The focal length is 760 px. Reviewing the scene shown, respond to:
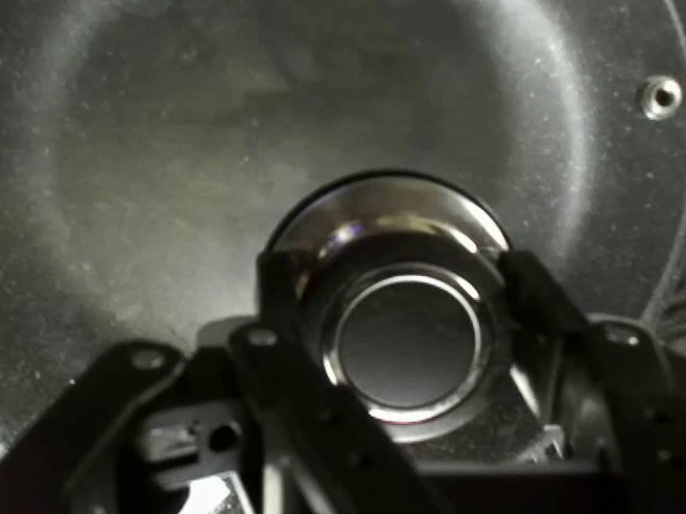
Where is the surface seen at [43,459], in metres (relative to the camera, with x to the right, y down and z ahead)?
(-0.037, 0.025, 0.092)

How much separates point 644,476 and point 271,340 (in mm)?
58

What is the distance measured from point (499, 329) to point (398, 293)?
0.023m

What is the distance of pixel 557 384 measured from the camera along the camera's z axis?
0.470ft

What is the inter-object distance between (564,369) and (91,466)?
0.277 ft

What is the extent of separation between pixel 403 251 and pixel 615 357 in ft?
0.178

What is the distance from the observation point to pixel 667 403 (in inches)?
4.16

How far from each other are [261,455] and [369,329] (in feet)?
0.204

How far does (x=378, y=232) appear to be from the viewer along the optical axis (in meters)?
0.172

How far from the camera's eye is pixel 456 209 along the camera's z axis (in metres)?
0.181

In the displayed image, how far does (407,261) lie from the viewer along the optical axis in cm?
16.6

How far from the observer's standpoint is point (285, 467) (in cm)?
9.7

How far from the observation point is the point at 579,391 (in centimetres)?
13.0

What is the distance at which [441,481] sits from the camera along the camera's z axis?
0.317 ft

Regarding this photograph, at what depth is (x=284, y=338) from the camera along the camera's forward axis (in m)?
0.126

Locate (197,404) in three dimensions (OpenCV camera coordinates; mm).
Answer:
(-22, 23, 115)

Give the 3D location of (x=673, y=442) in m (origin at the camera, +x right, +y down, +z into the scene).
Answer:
(0.040, 0.022, 0.098)
